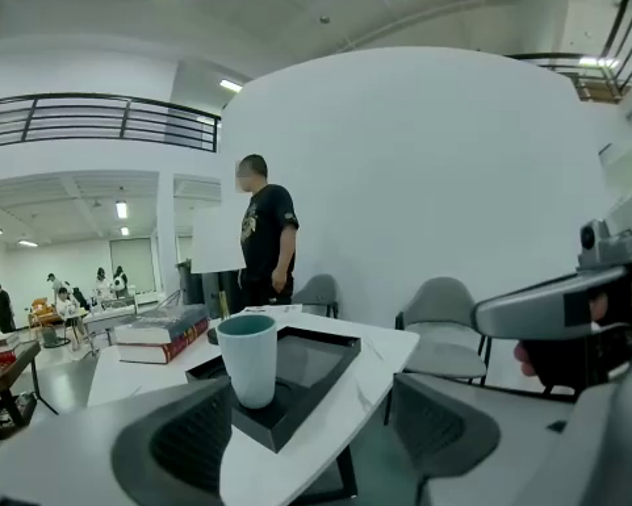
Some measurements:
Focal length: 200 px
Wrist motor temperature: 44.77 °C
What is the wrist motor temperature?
The wrist motor temperature is 44.77 °C.
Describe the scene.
A white table in a large, bright indoor space holds a dark tray, a light blue cup and some thick books. A man in a black T-shirt stands behind it near a curved white wall, with grey chairs close by. More people are in the background on the left, below an upper level with a black railing.
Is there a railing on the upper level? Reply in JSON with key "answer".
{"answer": "yes"}
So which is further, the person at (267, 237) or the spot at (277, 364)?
The person at (267, 237).
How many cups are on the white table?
There is one cup on the white table.
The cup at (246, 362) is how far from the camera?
0.21 metres.
